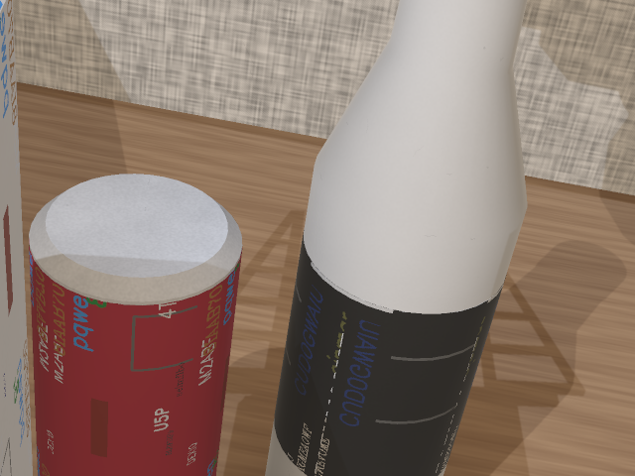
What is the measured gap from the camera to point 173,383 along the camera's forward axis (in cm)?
24.7

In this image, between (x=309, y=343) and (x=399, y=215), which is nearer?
(x=399, y=215)

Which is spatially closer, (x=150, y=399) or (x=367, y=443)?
(x=150, y=399)

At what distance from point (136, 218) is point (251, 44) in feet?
1.256

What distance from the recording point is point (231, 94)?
0.634 metres

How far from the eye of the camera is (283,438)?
315mm

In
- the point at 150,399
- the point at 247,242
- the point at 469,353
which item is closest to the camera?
the point at 150,399

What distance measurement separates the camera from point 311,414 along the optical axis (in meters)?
0.297

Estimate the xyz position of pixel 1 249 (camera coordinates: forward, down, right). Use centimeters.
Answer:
(15.1, 0.2, -4.8)

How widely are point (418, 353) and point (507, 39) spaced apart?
8.9cm

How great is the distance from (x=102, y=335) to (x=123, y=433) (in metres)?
0.033

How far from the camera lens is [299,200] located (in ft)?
1.677

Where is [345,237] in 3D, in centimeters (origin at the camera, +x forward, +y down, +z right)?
(25.9, 0.0, 0.7)

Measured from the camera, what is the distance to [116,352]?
23.7cm

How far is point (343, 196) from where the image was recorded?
10.08 inches

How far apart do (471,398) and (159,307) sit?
0.210 metres

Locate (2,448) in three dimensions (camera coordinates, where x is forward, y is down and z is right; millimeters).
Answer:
(164, 35, -52)

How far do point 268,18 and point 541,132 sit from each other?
0.607ft

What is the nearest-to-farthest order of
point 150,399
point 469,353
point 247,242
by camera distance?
point 150,399 → point 469,353 → point 247,242

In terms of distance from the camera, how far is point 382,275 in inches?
10.16

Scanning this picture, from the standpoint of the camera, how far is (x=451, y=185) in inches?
9.69

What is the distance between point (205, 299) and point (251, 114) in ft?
1.359
